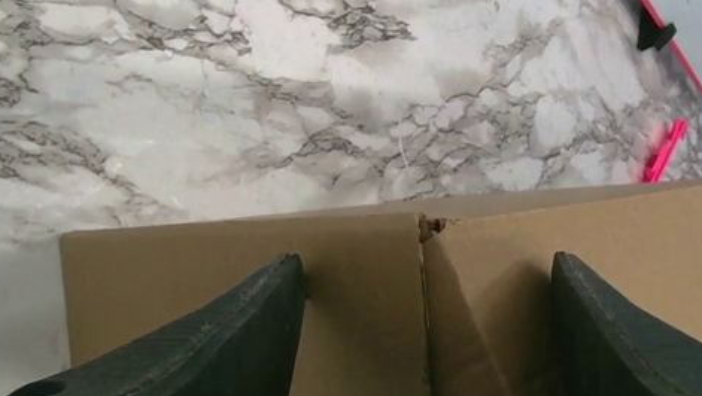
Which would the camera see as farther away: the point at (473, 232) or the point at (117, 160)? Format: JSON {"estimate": "point at (117, 160)"}
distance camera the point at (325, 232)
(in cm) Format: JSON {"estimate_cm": 15.1}
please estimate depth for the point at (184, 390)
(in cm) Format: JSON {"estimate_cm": 8.4}
